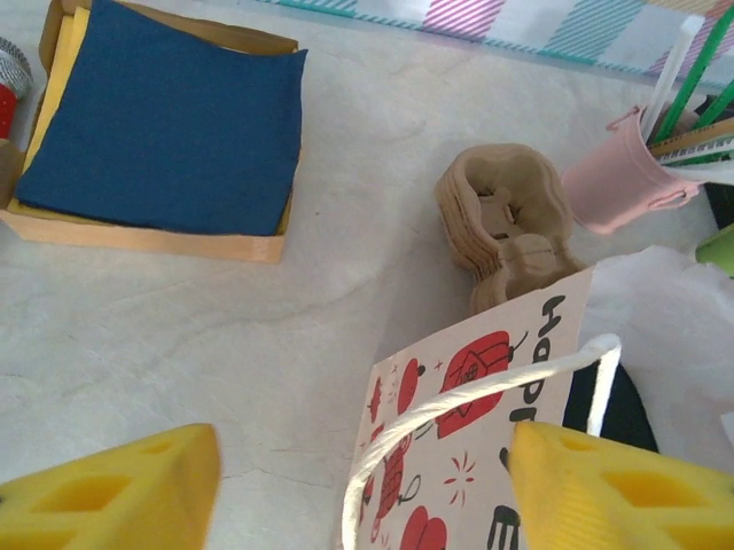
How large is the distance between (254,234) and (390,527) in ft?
0.732

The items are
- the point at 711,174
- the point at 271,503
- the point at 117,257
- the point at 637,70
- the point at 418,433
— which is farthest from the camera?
the point at 637,70

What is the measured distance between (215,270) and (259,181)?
0.283 ft

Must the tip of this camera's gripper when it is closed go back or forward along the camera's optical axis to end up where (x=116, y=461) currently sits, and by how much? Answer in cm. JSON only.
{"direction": "back", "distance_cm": 2.0}

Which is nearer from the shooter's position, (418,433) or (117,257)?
(418,433)

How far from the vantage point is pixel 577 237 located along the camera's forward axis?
501 mm

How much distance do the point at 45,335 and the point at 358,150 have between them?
0.323 m

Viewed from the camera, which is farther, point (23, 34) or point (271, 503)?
point (23, 34)

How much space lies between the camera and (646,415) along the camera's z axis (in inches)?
9.66

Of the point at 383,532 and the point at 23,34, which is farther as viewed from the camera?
the point at 23,34

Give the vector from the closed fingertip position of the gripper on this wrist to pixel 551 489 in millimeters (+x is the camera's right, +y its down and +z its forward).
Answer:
(32, 1, -17)

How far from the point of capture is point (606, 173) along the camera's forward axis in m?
0.455

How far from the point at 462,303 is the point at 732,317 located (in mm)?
270

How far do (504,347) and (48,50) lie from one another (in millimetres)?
430

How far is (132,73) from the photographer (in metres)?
0.389

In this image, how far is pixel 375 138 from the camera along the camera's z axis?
479 millimetres

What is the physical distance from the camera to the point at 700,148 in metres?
0.416

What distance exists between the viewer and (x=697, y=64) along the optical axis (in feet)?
1.360

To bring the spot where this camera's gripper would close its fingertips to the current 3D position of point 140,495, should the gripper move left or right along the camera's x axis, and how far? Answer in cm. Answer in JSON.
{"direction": "left", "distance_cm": 3.2}

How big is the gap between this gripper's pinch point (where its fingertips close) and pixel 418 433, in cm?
14.8

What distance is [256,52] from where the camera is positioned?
424mm

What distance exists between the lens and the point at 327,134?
0.465m

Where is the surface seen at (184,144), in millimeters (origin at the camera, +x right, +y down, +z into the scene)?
(-152, -113, 385)

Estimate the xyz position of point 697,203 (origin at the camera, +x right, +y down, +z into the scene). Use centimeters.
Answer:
(43.1, -9.4, 56.9)

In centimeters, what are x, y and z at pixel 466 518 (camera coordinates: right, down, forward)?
(3.9, 8.9, 16.5)

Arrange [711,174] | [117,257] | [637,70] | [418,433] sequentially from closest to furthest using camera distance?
1. [418,433]
2. [117,257]
3. [711,174]
4. [637,70]

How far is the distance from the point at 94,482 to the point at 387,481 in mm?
206
